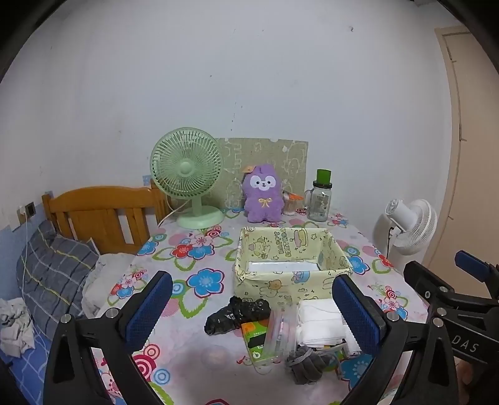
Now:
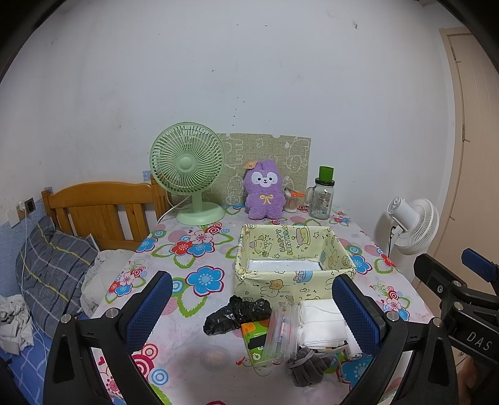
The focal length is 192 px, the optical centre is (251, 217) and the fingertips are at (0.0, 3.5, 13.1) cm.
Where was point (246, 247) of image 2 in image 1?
[245, 249]
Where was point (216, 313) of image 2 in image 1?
[216, 313]
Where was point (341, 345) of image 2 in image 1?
[339, 343]
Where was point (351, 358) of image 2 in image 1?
[349, 356]
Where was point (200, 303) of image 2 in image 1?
[200, 304]
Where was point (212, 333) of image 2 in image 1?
[213, 333]
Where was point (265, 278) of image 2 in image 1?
[264, 279]
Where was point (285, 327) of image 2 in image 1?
[284, 326]
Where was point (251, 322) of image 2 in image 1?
[251, 322]
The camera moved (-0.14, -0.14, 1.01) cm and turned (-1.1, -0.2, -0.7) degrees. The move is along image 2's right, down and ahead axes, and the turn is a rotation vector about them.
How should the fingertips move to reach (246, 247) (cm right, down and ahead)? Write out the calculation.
Same point in image 1: (245, 249)
Lens distortion: small
Without the rotation = (245, 249) rotated by (1.1, 0.2, 0.7) degrees = (245, 245)
Disparity in y = 245 - 247 = -2 px, too small to triangulate
Depth by eye ~ 38.9 cm
Right of the camera = (x - centre x) * depth / focal length = (246 - 251) * 38.9 / 192 = -1.0 cm
Down from the camera = (y - centre y) * depth / focal length = (247 - 217) * 38.9 / 192 = 6.1 cm
From the fingertips = (right, down, depth) - fingertips = (-1.0, 6.1, 38.9) - (0.0, 3.5, 13.1) = (-1.0, 2.6, 25.8) cm
Between the fingers? no
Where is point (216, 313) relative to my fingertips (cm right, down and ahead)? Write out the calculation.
Same point in image 1: (216, 313)
Lens distortion: too large to triangulate
Depth by eye ~ 26.7 cm
Right of the camera ~ -5.4 cm
Down from the camera ~ 14.8 cm
From the fingertips = (right, down, depth) - fingertips = (-5.4, 14.8, 26.7) - (0.0, 3.5, 13.1) = (-5.4, 11.3, 13.6) cm
Between the fingers? no
